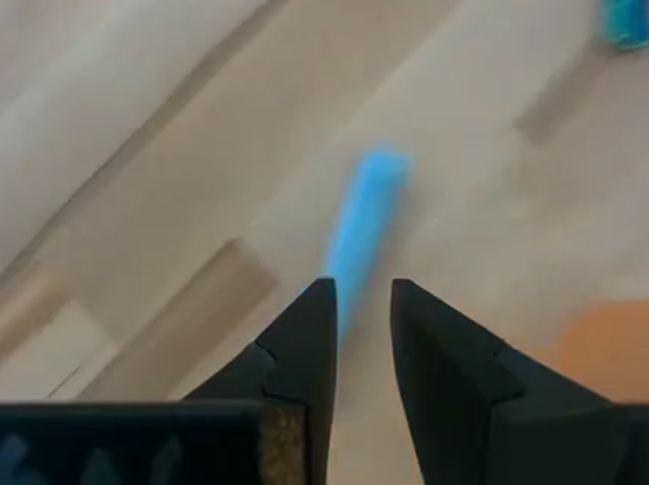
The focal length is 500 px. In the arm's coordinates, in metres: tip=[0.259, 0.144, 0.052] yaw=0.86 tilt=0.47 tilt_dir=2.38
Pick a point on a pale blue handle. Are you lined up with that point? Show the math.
Pale blue handle: at (370, 202)
Where the gripper would land: (344, 289)
Offset right in the image: about 0.008 m
Offset up in the image: about 0.029 m
Image right, in the arm's axes = (cos(yaw), sin(yaw)) = (cos(0.86), sin(0.86)) = (0.652, 0.758)
Image up, in the arm's axes = (-sin(yaw), cos(yaw)) = (-0.758, 0.652)
Move = offset right * image right + offset up * image up = 0.008 * (0.652, 0.758) + 0.029 * (-0.758, 0.652) = (-0.017, 0.025) m
Goal = tip + move = (0.259, 0.144) + (-0.017, 0.025) = (0.242, 0.169) m
Length of the move = sqrt((-0.017)^2 + 0.025^2) = 0.030 m
Lined up (within 0.02 m)? 0.030 >= 0.02, so no
